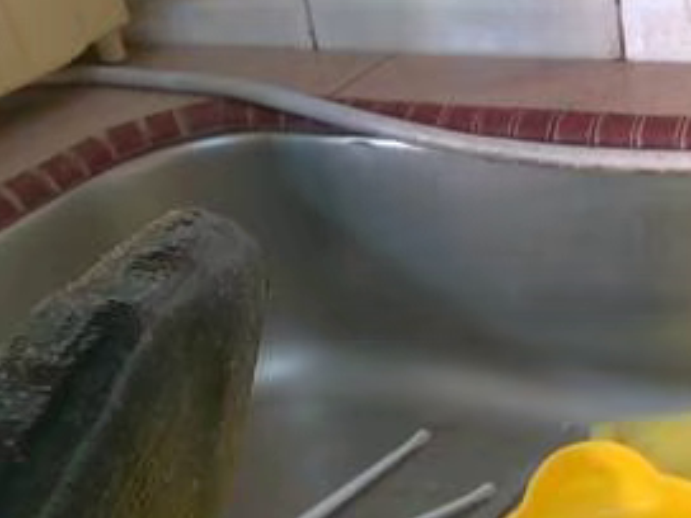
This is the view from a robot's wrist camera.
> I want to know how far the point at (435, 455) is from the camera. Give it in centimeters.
50.4 centimeters
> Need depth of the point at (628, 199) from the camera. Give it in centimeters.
41.1 centimeters
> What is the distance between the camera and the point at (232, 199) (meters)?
0.541 meters
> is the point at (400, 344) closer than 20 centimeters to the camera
no
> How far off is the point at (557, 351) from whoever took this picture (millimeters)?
483 millimeters
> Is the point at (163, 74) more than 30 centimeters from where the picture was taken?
yes
